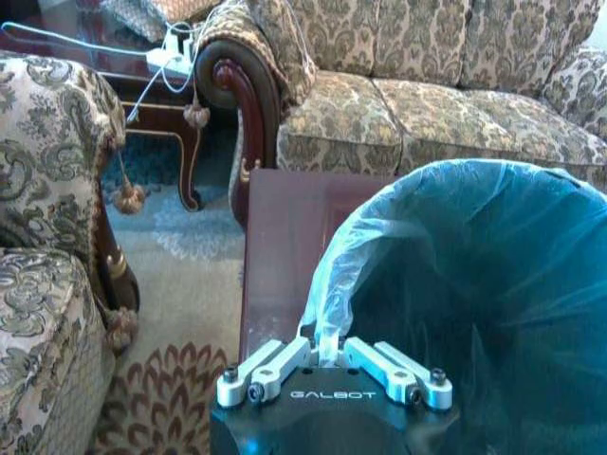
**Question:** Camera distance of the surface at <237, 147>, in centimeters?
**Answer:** I'd estimate 125.8 centimeters.

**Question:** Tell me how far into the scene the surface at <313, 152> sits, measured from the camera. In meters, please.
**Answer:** It's 1.220 meters away.

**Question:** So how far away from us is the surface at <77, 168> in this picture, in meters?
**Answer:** 0.665 meters.

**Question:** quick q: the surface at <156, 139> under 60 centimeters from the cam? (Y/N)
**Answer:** N

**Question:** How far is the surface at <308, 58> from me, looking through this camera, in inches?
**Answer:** The depth is 55.5 inches.

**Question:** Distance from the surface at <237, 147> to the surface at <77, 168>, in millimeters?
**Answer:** ~649 millimeters

